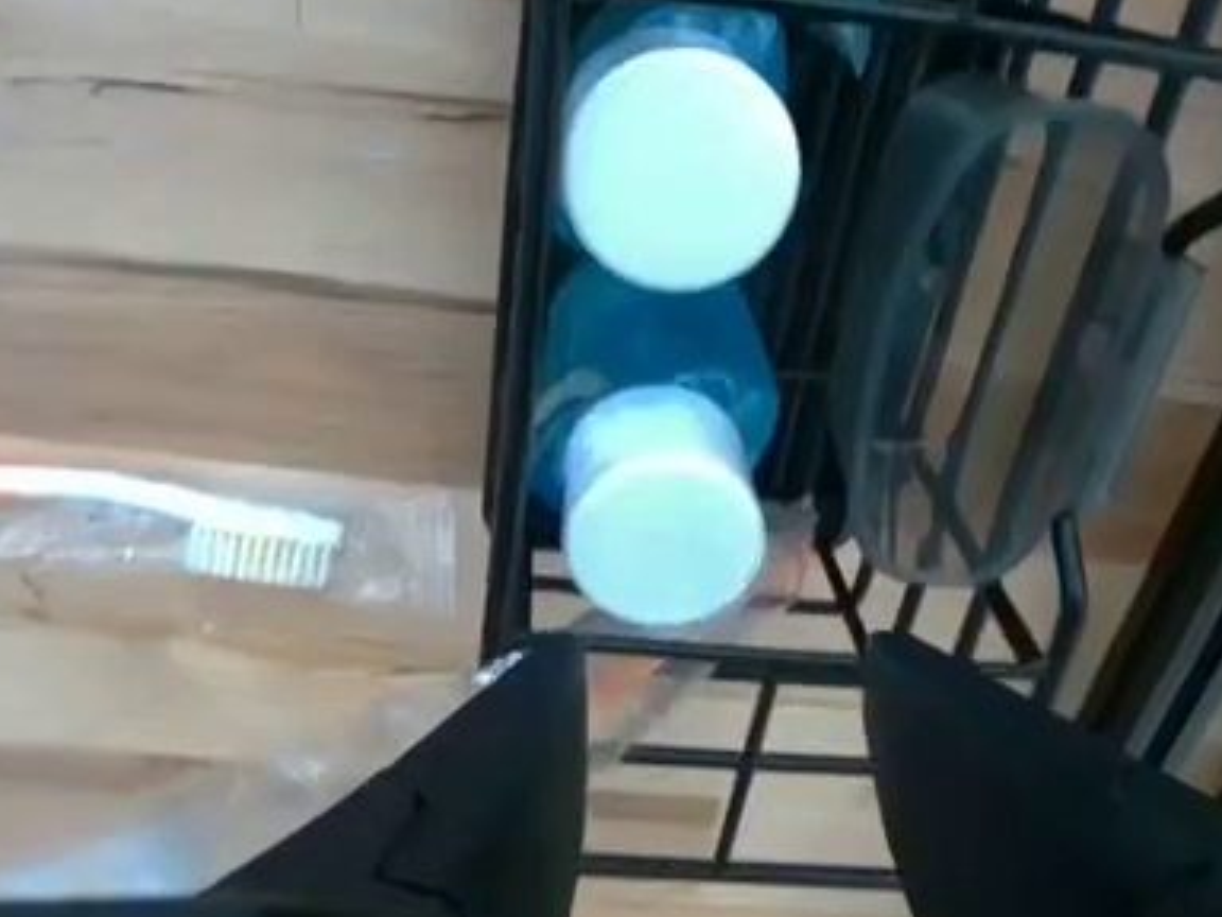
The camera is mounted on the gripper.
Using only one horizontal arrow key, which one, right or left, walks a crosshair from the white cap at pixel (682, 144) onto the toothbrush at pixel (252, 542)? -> Left
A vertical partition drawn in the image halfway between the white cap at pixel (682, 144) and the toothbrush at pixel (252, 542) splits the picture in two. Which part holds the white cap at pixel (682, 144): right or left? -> Right
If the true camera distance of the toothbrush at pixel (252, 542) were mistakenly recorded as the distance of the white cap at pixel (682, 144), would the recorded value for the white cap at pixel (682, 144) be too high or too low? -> Too high
